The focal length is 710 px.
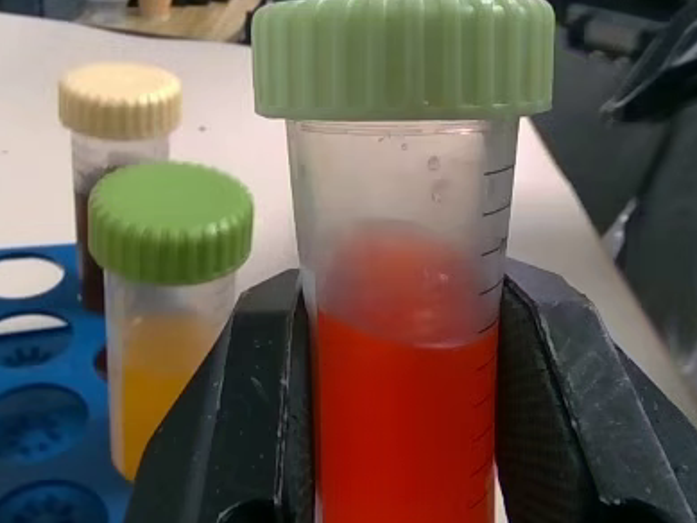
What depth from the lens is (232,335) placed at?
7.5 centimetres

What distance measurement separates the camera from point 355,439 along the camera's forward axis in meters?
0.082

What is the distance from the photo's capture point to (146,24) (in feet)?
4.019

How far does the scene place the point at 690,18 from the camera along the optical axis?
0.174 meters

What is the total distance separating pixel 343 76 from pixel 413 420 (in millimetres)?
38

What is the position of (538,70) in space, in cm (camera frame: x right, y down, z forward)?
(2.0, -2.0, 7.3)

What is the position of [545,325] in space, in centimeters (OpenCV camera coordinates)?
(2.0, 0.7, 7.4)

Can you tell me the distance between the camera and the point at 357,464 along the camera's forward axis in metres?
0.083

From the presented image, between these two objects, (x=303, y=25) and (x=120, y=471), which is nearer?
(x=303, y=25)

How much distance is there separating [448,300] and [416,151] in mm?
17

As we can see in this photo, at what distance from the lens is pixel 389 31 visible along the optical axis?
0.215 feet

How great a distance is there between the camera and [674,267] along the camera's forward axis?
0.940 m

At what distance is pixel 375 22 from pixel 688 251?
0.964 metres

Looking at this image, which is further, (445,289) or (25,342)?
(25,342)

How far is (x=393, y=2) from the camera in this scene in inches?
2.59

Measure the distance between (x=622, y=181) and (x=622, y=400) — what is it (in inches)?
36.00

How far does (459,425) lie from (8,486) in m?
0.127

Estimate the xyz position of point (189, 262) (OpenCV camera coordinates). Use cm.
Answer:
(-3.2, 0.0, 14.0)

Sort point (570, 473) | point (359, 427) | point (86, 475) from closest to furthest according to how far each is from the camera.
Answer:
point (570, 473)
point (359, 427)
point (86, 475)

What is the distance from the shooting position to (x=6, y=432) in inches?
6.95

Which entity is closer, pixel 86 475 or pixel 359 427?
pixel 359 427

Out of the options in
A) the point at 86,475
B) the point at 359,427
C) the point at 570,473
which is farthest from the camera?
the point at 86,475
